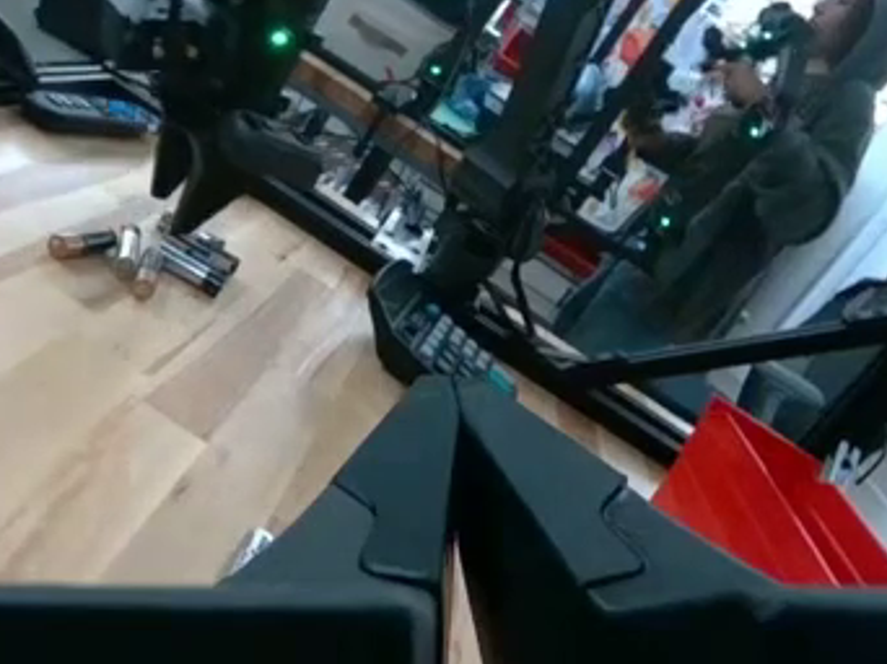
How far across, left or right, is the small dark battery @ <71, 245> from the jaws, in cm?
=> Left: 19.4 cm
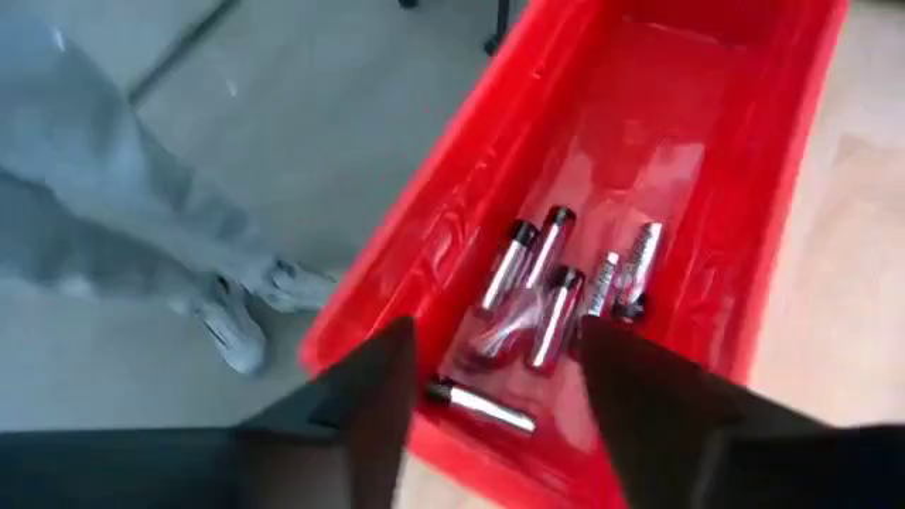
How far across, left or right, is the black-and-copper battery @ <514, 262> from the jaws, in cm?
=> Right: 1.3 cm
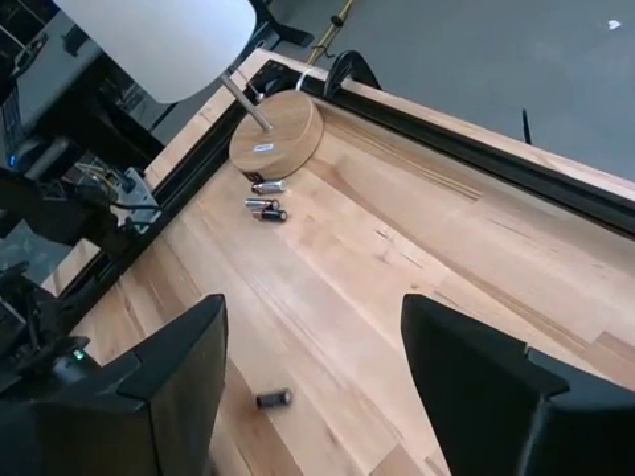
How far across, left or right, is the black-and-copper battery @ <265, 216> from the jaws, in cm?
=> Left: 3.2 cm
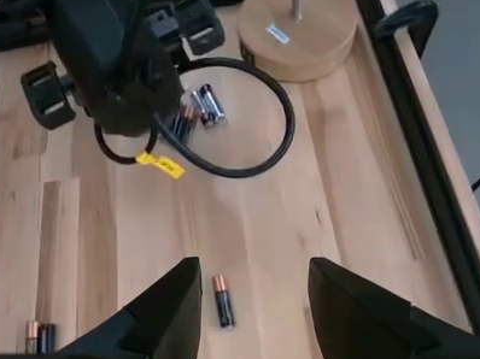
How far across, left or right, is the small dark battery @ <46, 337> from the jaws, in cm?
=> Left: 18.4 cm
